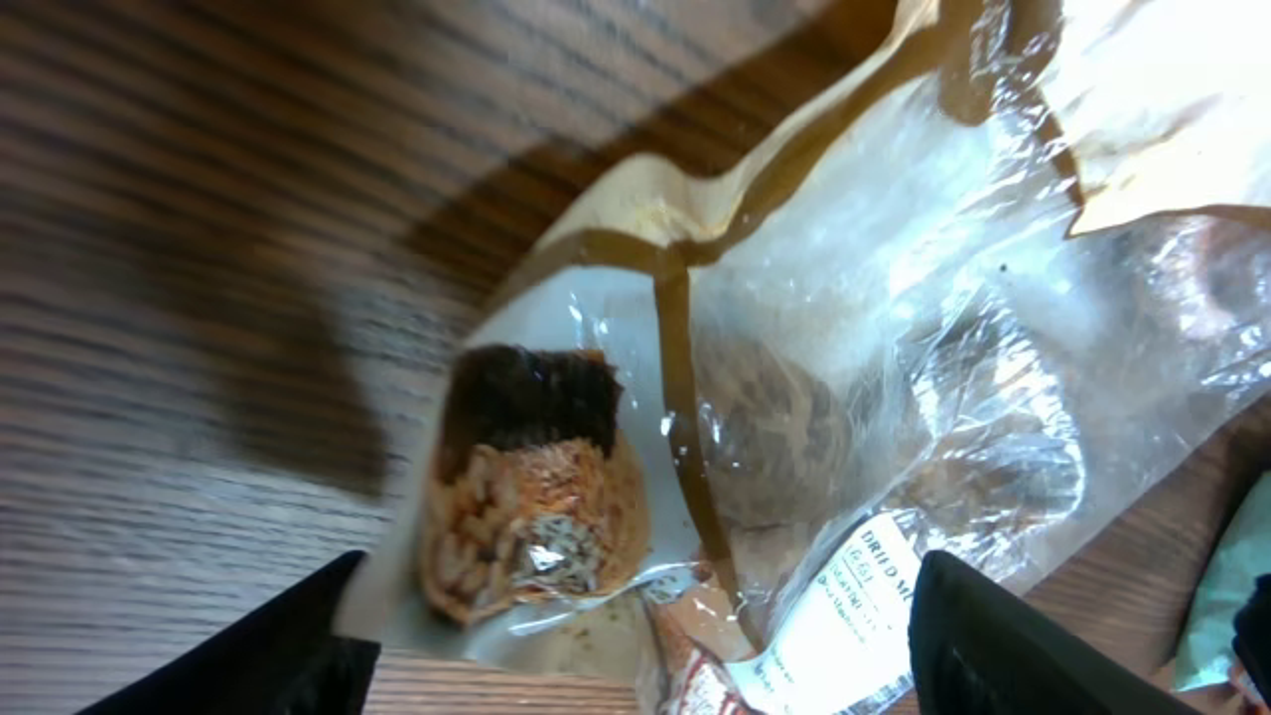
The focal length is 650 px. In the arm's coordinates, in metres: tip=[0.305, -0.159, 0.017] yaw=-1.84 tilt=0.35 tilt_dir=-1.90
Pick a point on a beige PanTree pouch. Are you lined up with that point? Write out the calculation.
Beige PanTree pouch: pixel (815, 374)
Going straight down, the gripper lands at: (630, 587)
Gap right in the image: about 0.036 m
Gap up in the image: about 0.024 m
Image right, in the arm's axes = (cos(yaw), sin(yaw)) = (cos(-1.84), sin(-1.84)) = (-0.266, -0.964)
Image up, in the arm's axes = (-sin(yaw), cos(yaw)) = (0.964, -0.266)
Move = gap right * image right + gap up * image up = 0.036 * (-0.266, -0.964) + 0.024 * (0.964, -0.266) = (0.014, -0.041) m
Goal = tip + move = (0.305, -0.159) + (0.014, -0.041) = (0.319, -0.200) m
Length of the move = sqrt(0.014^2 + (-0.041)^2) = 0.043 m
Lined up (within 0.02 m)? 0.043 >= 0.02, so no
